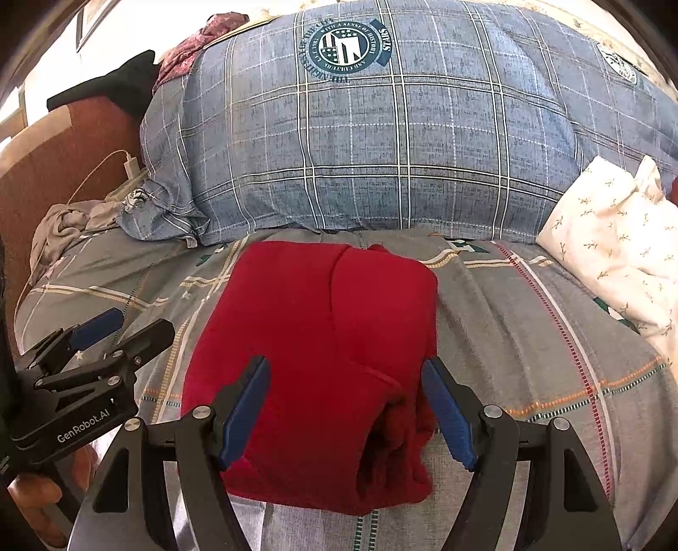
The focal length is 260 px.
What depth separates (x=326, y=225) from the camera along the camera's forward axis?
43.7 cm

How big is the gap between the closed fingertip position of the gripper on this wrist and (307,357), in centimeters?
4.4

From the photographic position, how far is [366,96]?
32.3 centimetres

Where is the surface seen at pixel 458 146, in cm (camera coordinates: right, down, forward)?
(16.8, -21.3, 31.6)

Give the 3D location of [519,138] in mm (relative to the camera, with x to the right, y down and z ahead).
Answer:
(266, -230, 279)

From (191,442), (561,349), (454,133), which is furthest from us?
(454,133)

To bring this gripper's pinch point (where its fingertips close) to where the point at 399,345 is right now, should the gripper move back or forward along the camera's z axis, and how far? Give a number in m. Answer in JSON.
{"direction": "forward", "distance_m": 0.037}

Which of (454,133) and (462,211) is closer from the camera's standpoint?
(454,133)

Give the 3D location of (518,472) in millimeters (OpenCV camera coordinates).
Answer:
(123, 129, 119)

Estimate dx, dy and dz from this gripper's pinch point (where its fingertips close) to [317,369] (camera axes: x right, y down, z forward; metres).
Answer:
(-0.018, 0.013, 0.027)

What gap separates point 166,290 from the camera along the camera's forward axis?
0.39 metres

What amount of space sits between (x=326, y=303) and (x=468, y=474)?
6.60 inches

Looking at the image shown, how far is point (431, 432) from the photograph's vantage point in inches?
5.93

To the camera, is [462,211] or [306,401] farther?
[462,211]

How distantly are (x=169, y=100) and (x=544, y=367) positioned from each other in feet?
2.58

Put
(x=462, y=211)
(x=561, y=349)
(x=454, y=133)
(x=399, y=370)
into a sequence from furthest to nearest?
(x=462, y=211), (x=454, y=133), (x=561, y=349), (x=399, y=370)

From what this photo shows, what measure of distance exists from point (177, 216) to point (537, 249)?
25.78 inches

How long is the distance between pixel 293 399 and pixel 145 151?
64.7 centimetres

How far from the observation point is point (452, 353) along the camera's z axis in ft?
0.70

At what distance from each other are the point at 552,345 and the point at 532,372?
0.04 m

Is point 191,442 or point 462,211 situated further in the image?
point 462,211

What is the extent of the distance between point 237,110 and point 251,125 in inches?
2.04

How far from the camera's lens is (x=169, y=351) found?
257 millimetres

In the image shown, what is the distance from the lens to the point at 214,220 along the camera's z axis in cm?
48.0

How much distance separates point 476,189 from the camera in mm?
334

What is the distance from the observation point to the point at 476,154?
1.024 ft

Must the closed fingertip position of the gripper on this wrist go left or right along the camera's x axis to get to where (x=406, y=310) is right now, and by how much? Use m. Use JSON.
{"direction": "right", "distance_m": 0.043}
